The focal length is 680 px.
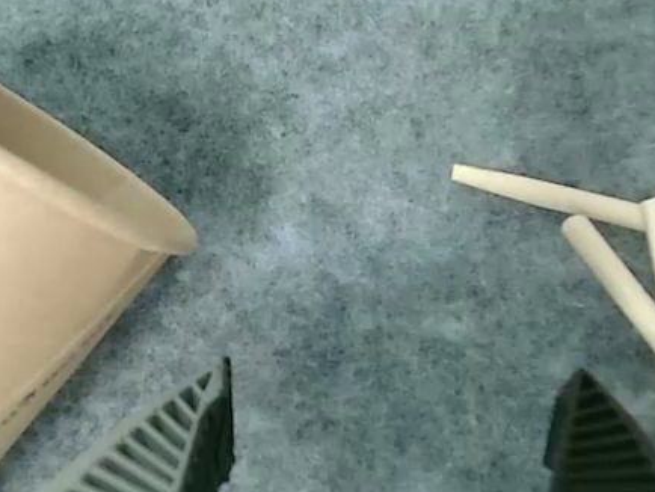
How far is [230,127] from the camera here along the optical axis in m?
0.166

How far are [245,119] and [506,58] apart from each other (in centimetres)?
6.3

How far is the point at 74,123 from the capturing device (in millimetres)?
167

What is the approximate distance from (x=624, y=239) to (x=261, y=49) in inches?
3.73

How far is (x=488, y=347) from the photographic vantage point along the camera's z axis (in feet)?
0.496

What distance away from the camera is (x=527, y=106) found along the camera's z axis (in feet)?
0.533

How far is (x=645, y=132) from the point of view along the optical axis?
0.160m

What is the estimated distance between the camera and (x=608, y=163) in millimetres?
159

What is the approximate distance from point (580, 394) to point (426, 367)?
4.4 cm

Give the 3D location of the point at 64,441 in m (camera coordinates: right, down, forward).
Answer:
(-0.059, 0.044, 0.151)

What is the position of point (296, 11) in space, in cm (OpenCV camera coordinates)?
(-0.8, -5.8, 17.1)

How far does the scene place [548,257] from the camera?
0.155 m

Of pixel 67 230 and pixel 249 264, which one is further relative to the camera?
pixel 249 264

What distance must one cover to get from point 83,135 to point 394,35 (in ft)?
0.260

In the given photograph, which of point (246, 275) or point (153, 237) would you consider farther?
point (246, 275)

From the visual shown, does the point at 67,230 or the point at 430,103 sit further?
the point at 430,103

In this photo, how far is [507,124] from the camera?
0.162 metres

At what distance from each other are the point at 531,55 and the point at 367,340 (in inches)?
3.04

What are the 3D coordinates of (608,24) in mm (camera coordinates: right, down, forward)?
(65, -51, 166)

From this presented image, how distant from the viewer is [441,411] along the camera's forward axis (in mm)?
149

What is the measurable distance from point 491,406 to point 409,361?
0.064 feet
